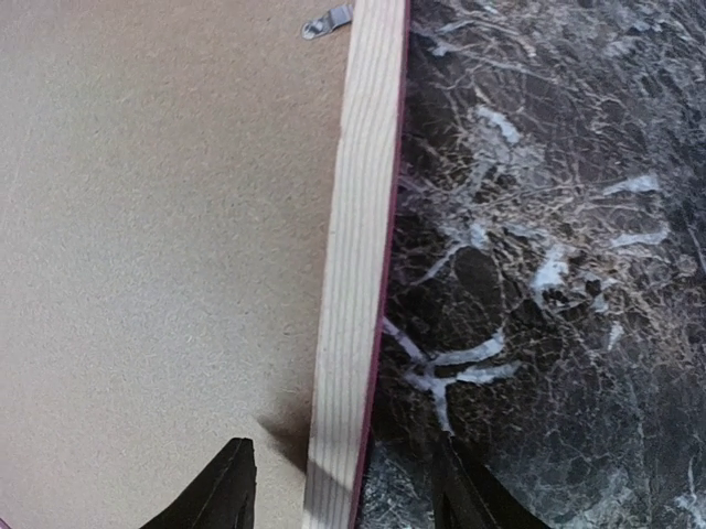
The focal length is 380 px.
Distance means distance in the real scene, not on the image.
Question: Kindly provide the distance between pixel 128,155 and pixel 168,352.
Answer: 7.3 cm

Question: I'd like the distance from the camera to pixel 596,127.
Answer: 9.5 cm

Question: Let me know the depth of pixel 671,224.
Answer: 9.0 cm

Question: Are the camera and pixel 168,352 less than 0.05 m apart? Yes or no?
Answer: No

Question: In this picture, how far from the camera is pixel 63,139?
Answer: 12.9 cm

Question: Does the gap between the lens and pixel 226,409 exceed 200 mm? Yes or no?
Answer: No

